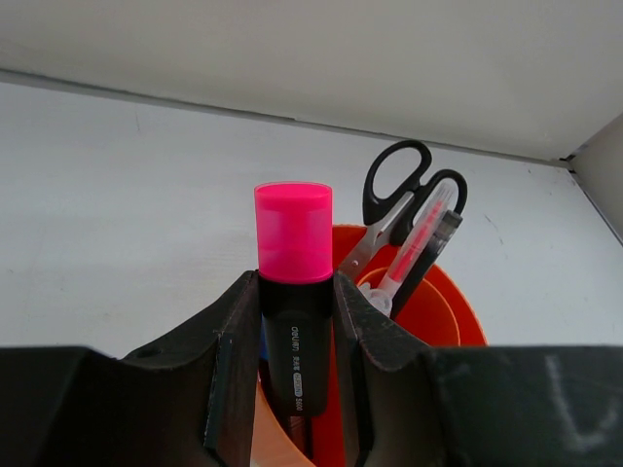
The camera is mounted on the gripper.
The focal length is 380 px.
The spot at (605, 303) has a depth from the camera of 47 cm.
Seen from the camera, the spot at (305, 71) lies at a depth of 40 cm.
Measured from the camera, the spot at (134, 263) is 27 cm away.
